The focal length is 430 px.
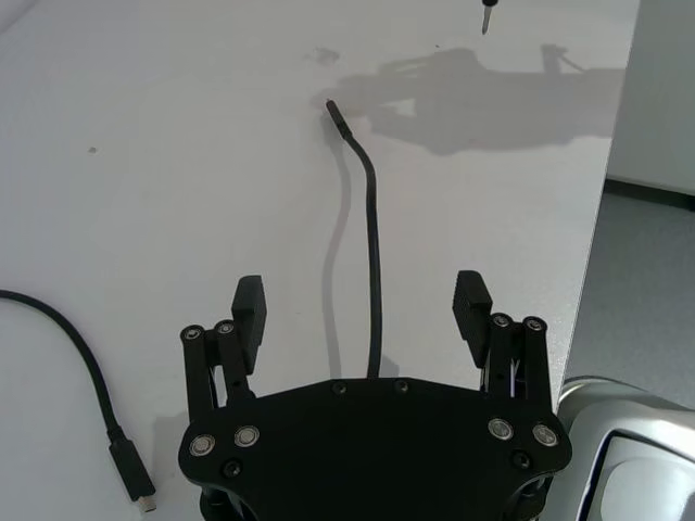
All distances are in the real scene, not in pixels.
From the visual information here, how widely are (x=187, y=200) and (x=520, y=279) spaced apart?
0.228 metres

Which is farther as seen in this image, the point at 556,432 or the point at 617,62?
the point at 617,62

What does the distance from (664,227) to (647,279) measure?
0.198 m

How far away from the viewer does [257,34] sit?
1.341 ft

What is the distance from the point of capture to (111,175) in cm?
31.2

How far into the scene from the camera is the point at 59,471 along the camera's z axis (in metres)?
0.205

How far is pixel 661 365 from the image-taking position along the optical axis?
2.963 feet

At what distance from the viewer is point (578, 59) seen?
0.365m

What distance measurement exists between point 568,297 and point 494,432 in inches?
7.14

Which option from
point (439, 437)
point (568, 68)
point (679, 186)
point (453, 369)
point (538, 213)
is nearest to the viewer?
point (439, 437)

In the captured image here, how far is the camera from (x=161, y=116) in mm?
346

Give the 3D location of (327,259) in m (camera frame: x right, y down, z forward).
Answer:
(-0.012, -0.001, 0.269)

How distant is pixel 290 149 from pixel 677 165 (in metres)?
1.107

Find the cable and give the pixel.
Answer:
(371,227)

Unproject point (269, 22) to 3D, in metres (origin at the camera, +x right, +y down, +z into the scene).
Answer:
(-0.076, -0.237, 0.418)

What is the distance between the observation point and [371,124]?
0.332m

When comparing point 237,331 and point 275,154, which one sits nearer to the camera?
point 237,331

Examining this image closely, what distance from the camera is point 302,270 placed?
266mm
